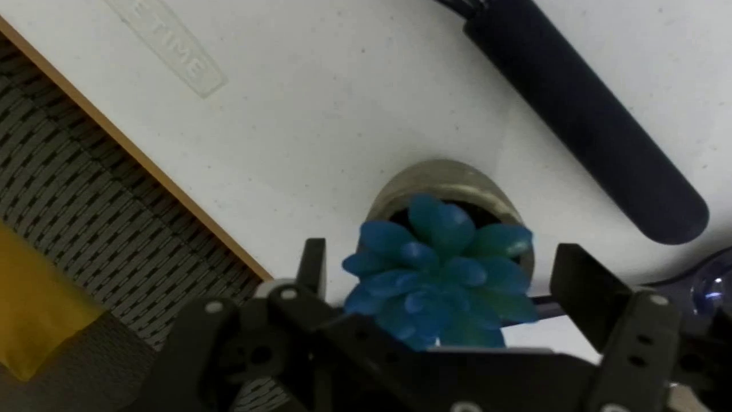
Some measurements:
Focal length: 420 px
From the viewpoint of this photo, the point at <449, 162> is 18.1cm away.
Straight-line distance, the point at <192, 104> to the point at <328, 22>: 7.4cm.
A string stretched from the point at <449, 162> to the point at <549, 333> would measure 11.0cm.
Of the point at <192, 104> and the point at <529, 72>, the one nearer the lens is the point at <529, 72>.
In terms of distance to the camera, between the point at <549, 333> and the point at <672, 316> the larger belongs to the point at <549, 333>.
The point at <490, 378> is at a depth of 8.7cm.
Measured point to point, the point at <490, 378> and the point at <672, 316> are 5.8cm apart.
